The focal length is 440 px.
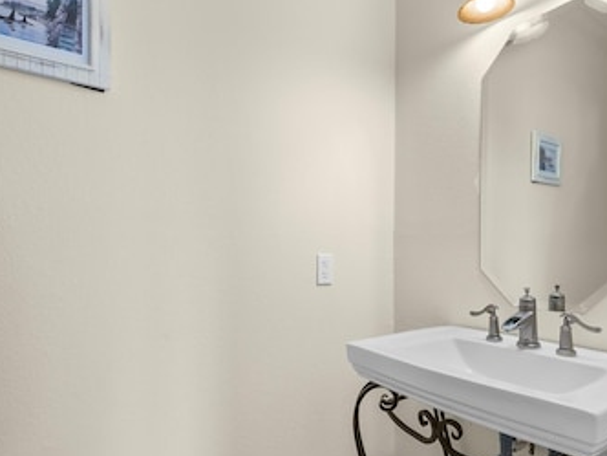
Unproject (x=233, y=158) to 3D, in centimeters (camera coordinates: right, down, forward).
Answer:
(-20, -20, 135)

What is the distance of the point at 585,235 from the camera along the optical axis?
44.1 inches

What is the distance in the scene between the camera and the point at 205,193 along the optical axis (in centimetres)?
130

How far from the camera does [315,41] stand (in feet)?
5.05

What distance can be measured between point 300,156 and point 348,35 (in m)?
0.50

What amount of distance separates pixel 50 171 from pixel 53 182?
3 centimetres

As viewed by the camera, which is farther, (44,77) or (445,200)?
(445,200)

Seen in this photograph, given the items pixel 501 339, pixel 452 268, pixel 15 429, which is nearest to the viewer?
pixel 15 429

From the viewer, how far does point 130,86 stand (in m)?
1.20

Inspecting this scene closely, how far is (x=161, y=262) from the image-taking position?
123cm

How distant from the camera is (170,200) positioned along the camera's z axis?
4.09ft

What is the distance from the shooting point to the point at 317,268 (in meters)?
1.50

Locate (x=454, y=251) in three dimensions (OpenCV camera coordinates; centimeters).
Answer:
(53, 9, 146)

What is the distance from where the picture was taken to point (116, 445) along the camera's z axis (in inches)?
44.9

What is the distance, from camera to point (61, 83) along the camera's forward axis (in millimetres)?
1118

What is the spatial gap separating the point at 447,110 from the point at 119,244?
3.68 ft

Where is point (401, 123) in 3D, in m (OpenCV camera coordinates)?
(0.39, -0.39, 1.70)

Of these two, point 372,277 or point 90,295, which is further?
point 372,277

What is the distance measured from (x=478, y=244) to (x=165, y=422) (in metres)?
1.08

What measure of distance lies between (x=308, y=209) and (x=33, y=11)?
33.7 inches

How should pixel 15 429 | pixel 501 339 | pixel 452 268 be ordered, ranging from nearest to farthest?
pixel 15 429 → pixel 501 339 → pixel 452 268

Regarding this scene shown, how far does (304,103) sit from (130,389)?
3.31ft

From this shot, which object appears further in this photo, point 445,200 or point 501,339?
point 445,200
